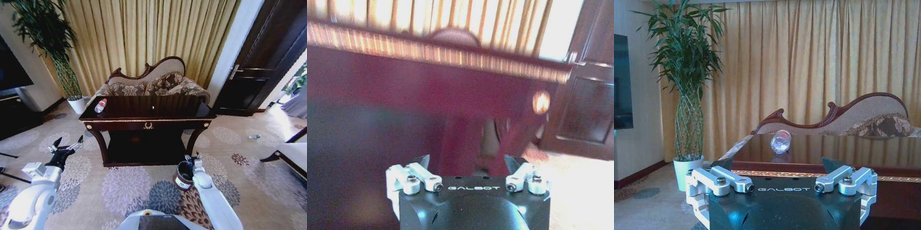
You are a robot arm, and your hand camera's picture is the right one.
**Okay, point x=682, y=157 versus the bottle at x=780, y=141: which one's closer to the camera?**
the bottle at x=780, y=141

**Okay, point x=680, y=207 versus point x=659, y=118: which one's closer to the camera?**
point x=680, y=207

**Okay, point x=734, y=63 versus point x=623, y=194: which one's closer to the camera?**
point x=623, y=194

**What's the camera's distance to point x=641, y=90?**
approx. 8.0 feet

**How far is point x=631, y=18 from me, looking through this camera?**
approx. 7.4 feet

